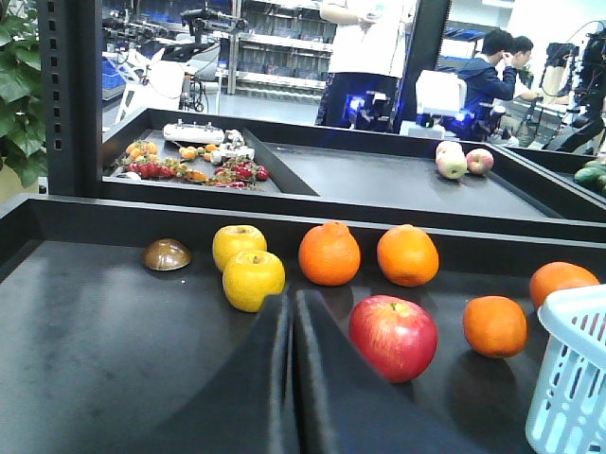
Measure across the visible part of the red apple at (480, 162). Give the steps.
Actual size ≈ 7.8 cm
Edge pixels: (480, 148), (480, 174)
Apparent size = 174 - 148 = 26 px
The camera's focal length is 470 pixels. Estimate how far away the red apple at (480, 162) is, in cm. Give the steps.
Depth = focal length * actual size / apparent size = 470 * 7.8 / 26 = 141.0 cm
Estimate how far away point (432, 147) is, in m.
1.593
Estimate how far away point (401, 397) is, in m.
0.072
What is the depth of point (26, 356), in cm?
48.2
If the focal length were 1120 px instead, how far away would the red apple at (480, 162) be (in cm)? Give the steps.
Depth = focal length * actual size / apparent size = 1120 * 7.8 / 26 = 336.0 cm
